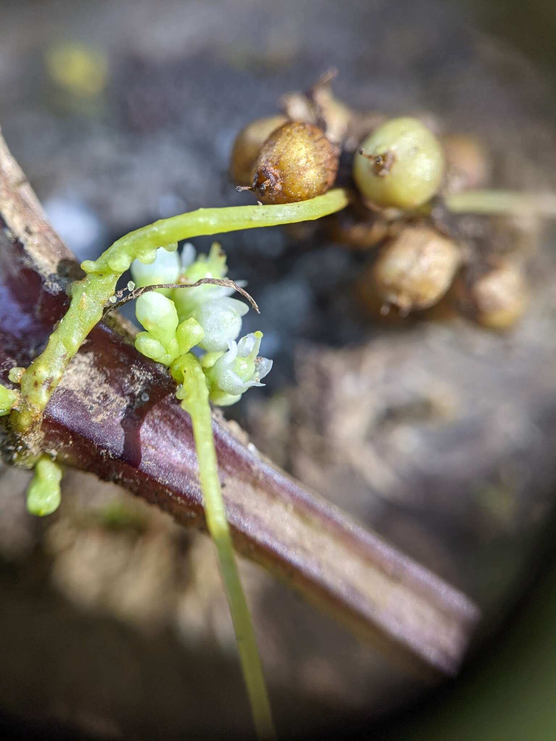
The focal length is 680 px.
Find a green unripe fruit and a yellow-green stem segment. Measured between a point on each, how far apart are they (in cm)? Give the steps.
Green unripe fruit: pixel (399, 164), depth ≈ 2.2 cm
Yellow-green stem segment: pixel (121, 262), depth ≈ 1.7 cm
Gap across the image ≈ 0.9 cm
Depth gap = 2.2 - 1.7 = 0.5 cm
Distance = √(gap across the image² + depth gap²) = √(0.9² + 0.5²) = 1.0 cm
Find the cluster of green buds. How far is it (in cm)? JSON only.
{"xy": [198, 321], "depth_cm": 2.1}
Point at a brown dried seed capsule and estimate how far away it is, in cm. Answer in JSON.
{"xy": [294, 164], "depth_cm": 2.0}
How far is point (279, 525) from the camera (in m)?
0.02
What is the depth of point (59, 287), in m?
0.02
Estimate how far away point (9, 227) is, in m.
0.02
